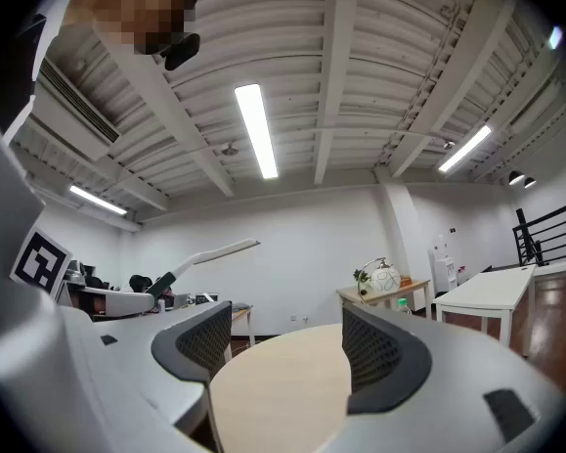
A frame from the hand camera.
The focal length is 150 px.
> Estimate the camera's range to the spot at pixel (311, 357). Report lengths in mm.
547
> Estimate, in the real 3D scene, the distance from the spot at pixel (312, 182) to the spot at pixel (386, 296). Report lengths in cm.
226.7
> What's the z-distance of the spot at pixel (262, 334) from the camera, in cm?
222.3
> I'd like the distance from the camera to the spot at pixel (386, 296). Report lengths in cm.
122.5
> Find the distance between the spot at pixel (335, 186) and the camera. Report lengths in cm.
275.2
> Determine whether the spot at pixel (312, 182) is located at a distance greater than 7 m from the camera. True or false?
false
